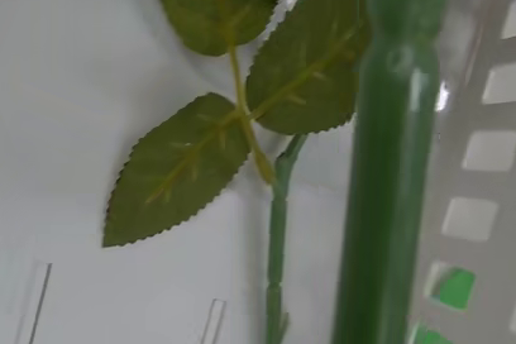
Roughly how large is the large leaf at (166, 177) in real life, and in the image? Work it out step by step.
True size ≈ 5.3 cm
Edge pixels: (105, 223), (239, 123)
Size in pixels = √((239 - 105)² + (223 - 123)²) = 167 px
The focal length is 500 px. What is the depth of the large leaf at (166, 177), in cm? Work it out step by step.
Distance = focal length × true size / size in pixels = 500 × 5.3 / 167 = 15.9 cm
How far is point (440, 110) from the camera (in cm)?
19.0
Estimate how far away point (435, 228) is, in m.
0.186
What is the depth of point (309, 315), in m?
0.181
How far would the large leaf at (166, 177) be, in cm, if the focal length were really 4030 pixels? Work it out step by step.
Distance = focal length × true size / size in pixels = 4030 × 5.3 / 167 = 127.9 cm
